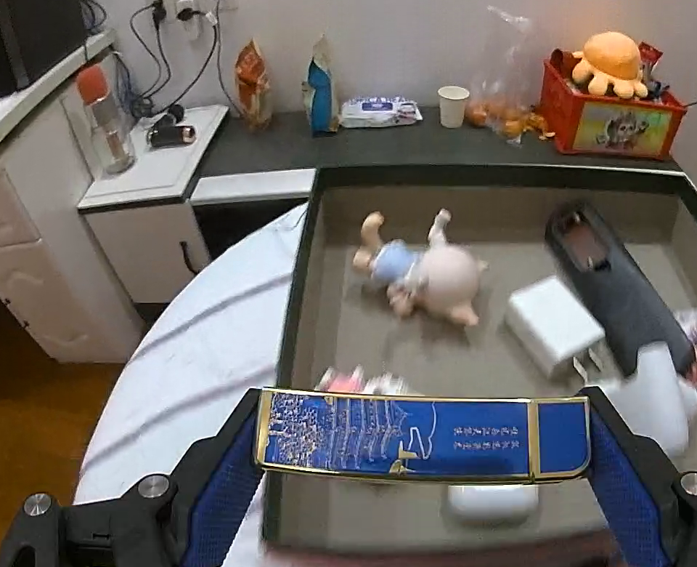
### Does pixel (224, 62) sit beyond the 60 cm mark from the camera? True or false?
true

### Which one is closer to the lens, pixel (153, 375) or pixel (517, 55), in this image?
pixel (153, 375)

### Based on this photo, what's the distance between pixel (205, 480) and pixel (522, 255)?
roughly 27.0 cm

### Which of pixel (274, 130) and pixel (522, 255) is at the front, depth-wise?
pixel (522, 255)

